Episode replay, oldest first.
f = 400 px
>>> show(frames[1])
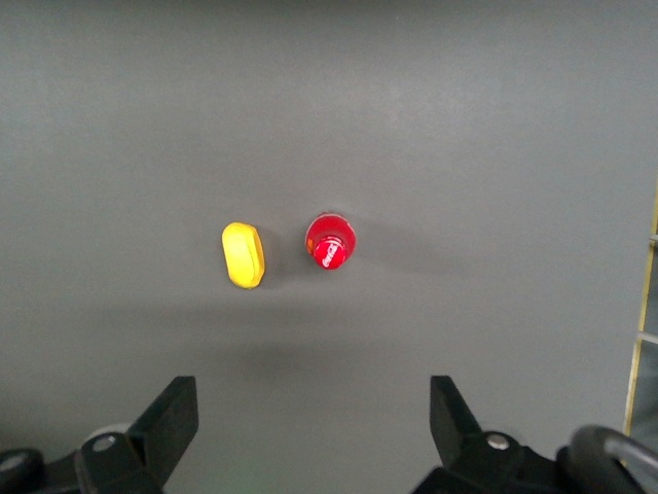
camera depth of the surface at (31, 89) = 18.9 inches.
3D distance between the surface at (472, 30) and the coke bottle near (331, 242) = 13.5 inches.
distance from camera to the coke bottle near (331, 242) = 13.2 inches.
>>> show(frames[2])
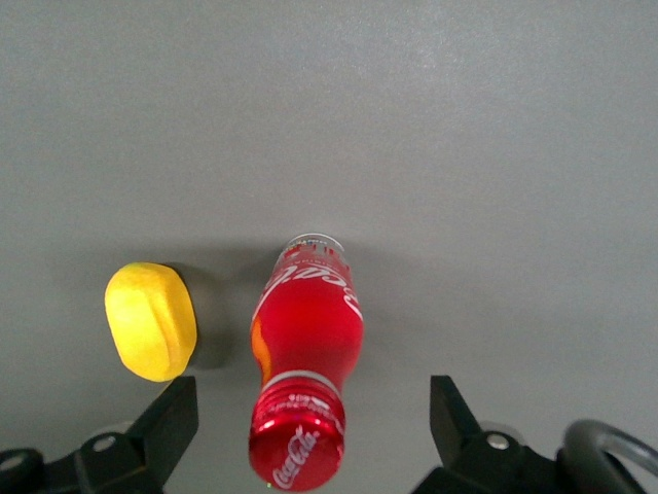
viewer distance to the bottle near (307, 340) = 5.2 inches.
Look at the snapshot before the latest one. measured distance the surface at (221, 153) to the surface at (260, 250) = 5.1 inches.
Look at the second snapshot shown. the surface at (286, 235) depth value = 10.6 inches.
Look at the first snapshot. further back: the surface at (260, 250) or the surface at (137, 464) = The surface at (260, 250).
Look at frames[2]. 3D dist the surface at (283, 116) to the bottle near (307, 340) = 6.7 inches.
